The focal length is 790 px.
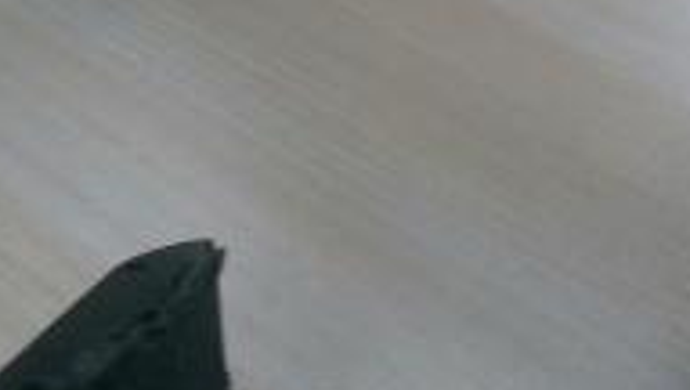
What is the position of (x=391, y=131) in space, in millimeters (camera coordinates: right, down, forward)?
(9, -11, 137)

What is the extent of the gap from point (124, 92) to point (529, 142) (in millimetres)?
73

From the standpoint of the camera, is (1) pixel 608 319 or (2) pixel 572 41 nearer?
(1) pixel 608 319

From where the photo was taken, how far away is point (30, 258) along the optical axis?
0.129 metres

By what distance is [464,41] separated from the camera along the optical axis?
0.148 metres

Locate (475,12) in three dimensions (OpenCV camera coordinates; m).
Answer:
(0.026, -0.035, 0.152)

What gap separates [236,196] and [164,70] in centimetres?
3.2

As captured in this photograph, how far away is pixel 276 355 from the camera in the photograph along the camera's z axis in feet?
0.382

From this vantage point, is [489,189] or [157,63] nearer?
[489,189]

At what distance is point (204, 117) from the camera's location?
0.467 feet

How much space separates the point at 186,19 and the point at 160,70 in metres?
0.013

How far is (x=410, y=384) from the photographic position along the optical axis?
0.112m

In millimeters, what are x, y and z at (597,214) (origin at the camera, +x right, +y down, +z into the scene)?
(42, 3, 125)

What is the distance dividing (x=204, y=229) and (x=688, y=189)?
0.263 ft

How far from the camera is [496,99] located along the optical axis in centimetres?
14.0

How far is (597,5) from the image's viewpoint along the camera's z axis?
15.1cm

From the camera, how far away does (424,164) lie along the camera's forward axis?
0.133 m

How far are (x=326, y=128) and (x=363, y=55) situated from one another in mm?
18

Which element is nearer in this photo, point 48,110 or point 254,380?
point 254,380

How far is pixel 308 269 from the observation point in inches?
4.87
